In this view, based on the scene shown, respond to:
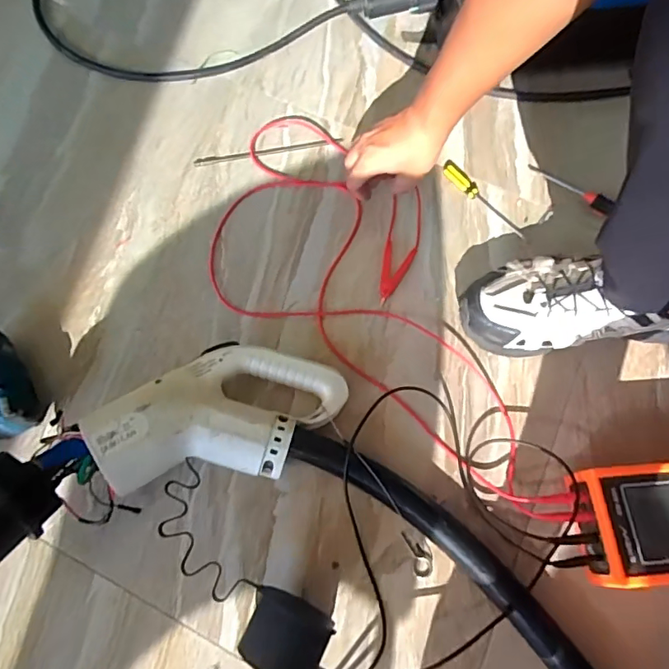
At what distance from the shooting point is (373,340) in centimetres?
56.7

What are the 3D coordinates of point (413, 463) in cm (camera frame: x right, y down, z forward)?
(8.2, 13.5, 52.1)

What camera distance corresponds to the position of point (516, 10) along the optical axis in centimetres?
37.1

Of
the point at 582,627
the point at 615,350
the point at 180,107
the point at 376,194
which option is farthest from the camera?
the point at 180,107

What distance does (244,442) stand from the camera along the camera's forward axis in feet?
1.499

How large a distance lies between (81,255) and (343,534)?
0.445 meters

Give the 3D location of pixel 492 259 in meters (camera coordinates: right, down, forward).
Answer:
(0.194, -0.092, 0.613)

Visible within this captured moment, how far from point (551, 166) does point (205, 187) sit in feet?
1.714

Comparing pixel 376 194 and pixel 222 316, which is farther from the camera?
pixel 376 194

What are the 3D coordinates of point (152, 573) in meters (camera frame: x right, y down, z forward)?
(-0.173, 0.227, 0.472)

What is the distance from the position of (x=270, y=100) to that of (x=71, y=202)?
1.001 ft

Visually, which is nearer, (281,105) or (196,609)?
(196,609)

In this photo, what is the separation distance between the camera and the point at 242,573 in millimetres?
461

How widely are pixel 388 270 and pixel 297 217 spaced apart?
0.447 ft

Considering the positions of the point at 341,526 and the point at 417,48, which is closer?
the point at 341,526

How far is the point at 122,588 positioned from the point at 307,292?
1.165 feet

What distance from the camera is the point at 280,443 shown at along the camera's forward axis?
0.462 metres

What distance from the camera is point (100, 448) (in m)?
0.425

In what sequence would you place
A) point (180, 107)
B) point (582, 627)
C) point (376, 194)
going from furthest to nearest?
1. point (180, 107)
2. point (376, 194)
3. point (582, 627)

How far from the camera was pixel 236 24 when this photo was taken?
758 mm

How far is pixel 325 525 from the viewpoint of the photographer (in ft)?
1.594

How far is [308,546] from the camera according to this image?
477 mm

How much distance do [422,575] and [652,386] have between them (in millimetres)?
331
